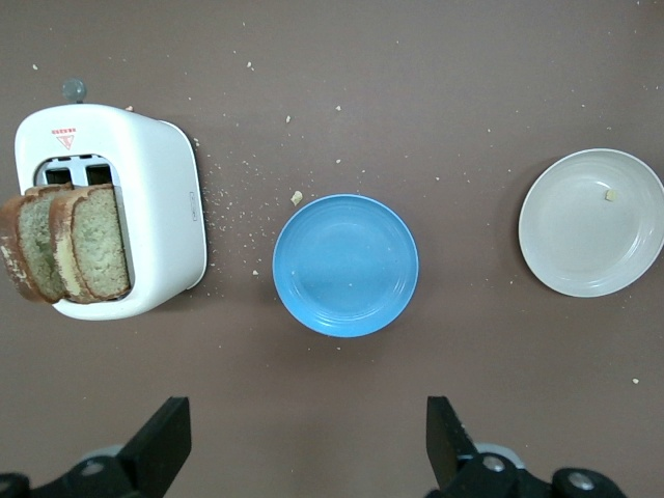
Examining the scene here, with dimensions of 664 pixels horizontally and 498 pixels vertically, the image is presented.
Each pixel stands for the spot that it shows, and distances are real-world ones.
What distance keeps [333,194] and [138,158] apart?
248 mm

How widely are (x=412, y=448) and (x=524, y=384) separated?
7.67 inches

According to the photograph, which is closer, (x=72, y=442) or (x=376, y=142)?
(x=376, y=142)

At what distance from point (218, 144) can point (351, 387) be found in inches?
15.65

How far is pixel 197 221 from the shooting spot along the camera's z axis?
0.531m

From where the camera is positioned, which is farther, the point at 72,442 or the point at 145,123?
the point at 72,442

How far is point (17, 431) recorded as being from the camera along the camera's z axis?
0.626 m

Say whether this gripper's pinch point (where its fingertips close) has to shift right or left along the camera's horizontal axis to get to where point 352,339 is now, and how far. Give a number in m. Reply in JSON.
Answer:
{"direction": "right", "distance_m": 0.035}

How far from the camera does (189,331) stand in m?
0.592

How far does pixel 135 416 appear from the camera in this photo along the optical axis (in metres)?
0.618

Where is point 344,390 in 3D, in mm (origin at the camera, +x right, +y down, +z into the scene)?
(14, 205, 601)

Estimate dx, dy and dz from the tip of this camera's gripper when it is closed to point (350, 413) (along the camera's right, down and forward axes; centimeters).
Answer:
(3.3, 18.0, 44.3)

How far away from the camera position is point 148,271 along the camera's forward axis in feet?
1.363

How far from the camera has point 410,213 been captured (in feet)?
1.823

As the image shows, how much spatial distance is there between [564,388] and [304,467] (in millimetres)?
412

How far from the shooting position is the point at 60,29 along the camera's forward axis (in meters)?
0.526

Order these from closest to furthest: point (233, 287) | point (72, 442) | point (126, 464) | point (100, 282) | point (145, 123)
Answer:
point (126, 464), point (100, 282), point (145, 123), point (233, 287), point (72, 442)

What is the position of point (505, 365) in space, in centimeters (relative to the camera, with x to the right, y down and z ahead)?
(25.0, 16.5, 58.8)

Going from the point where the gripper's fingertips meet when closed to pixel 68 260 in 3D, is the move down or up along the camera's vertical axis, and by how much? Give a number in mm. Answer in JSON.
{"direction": "up", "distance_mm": 56}

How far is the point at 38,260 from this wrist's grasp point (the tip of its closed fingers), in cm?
32.4

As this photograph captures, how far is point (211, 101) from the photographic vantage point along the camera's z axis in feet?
1.762

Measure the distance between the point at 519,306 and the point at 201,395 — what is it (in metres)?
0.488

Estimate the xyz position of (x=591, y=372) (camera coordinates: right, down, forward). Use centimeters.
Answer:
(37.7, 17.6, 58.6)

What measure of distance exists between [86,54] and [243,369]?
48.5cm

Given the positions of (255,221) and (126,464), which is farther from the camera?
(255,221)

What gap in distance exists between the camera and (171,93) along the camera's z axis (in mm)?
537

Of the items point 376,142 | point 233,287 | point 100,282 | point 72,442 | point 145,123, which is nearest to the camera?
point 100,282
